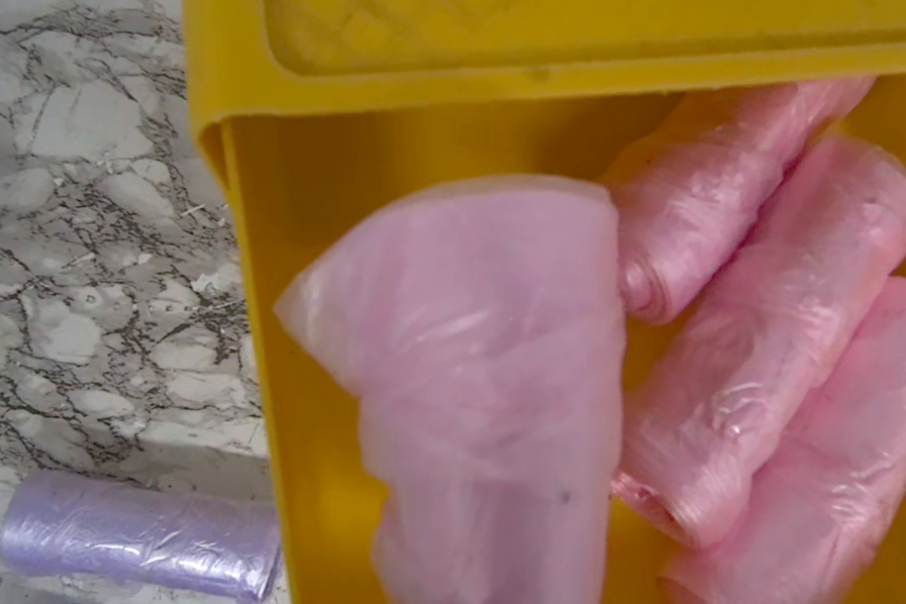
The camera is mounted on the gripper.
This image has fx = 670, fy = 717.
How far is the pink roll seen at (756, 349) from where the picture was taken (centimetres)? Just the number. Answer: 15.9
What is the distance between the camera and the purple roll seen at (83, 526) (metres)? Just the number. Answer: 0.255
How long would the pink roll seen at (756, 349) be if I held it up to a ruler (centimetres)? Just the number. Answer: 10.7
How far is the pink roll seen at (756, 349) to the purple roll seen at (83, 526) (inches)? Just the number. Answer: 9.9
